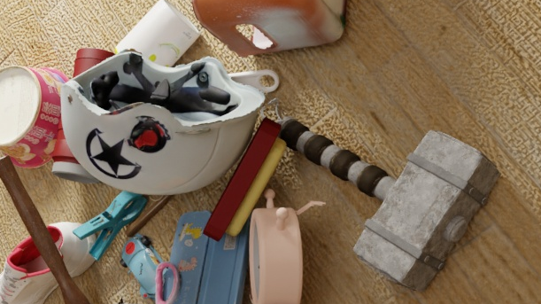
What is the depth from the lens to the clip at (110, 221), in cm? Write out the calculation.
Edge pixels: (90, 248), (146, 203)
Real size parallel to the image plane: about 10.9 cm
Size in pixels = sqrt((146 - 90)^2 + (248 - 203)^2) = 72 px
Focal length: about 810 px
Depth = focal length * real size / size in pixels = 810 * 10.9 / 72 = 122.6 cm
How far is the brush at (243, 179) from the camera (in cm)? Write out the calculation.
Edge pixels: (278, 123), (209, 238)
Real size parallel to the image plane: about 17.5 cm
Size in pixels = sqrt((278 - 209)^2 + (238 - 123)^2) = 134 px
Depth = focal length * real size / size in pixels = 810 * 17.5 / 134 = 105.8 cm
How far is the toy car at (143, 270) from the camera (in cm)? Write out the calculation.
Edge pixels: (122, 246), (154, 299)
Real size parallel to the image plane: about 9.0 cm
Size in pixels = sqrt((154 - 122)^2 + (299 - 246)^2) = 62 px
Depth = focal length * real size / size in pixels = 810 * 9.0 / 62 = 117.6 cm
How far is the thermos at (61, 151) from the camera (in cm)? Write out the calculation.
Edge pixels: (90, 47), (74, 181)
Real size parallel to the image plane: about 21.2 cm
Size in pixels = sqrt((90 - 74)^2 + (181 - 47)^2) = 135 px
Depth = focal length * real size / size in pixels = 810 * 21.2 / 135 = 127.2 cm
